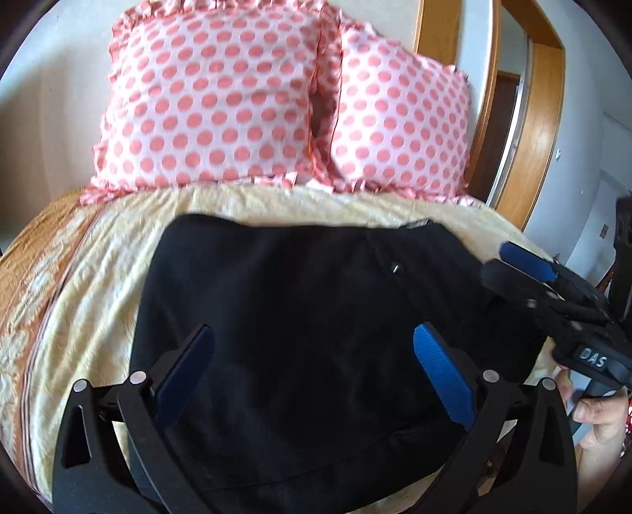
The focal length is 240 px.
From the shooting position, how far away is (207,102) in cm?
31.8

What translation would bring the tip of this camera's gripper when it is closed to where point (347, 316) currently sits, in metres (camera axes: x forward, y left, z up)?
(0.044, -0.024, -0.008)

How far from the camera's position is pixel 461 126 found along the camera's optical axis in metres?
0.450

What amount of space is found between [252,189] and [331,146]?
20.3 centimetres

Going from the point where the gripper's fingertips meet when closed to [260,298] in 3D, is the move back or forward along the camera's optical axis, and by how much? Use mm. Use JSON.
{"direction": "forward", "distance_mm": 41}

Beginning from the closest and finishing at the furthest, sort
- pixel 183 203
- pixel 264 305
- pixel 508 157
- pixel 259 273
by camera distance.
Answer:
pixel 264 305, pixel 259 273, pixel 183 203, pixel 508 157

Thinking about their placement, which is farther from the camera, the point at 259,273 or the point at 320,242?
the point at 320,242

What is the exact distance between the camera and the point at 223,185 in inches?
15.25

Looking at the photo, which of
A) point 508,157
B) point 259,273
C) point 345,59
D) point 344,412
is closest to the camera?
point 344,412

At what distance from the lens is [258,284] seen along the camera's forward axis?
0.592ft

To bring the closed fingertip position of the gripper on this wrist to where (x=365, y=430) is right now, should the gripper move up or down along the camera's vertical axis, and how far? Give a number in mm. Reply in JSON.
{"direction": "down", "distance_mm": 65}

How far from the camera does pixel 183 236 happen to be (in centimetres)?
20.2

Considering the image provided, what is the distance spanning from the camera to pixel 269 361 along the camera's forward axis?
0.457 ft

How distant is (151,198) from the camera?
32.3 centimetres

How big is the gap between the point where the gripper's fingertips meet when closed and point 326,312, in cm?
4.5

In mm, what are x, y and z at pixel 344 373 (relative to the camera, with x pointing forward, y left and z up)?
(143, -19, -73)

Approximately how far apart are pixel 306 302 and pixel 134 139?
0.405 m

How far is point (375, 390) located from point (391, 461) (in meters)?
0.049

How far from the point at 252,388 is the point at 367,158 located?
1.467 feet

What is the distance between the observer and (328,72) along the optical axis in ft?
1.332

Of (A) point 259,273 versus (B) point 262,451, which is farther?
(A) point 259,273

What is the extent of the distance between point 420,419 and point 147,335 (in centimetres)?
18.8

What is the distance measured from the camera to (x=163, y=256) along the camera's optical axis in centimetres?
18.2

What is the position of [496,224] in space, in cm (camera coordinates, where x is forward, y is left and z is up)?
(48.1, -45.6, 8.6)

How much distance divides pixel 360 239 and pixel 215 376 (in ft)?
0.602

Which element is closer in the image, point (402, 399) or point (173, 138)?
point (402, 399)

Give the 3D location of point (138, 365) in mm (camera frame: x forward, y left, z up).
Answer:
(113, 113, -69)
